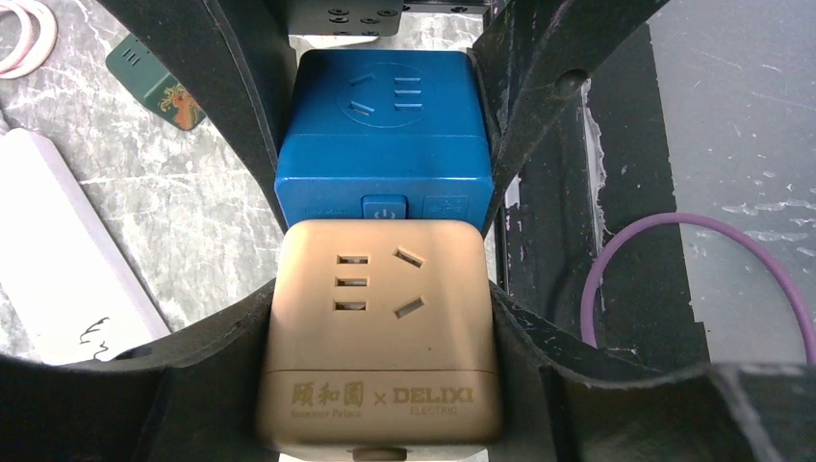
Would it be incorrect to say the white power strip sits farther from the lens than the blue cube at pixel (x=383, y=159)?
no

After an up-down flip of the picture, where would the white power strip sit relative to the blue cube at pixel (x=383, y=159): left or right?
left

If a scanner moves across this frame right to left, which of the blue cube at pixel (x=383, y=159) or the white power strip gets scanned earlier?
the blue cube

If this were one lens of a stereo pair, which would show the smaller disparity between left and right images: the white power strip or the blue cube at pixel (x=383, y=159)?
the white power strip

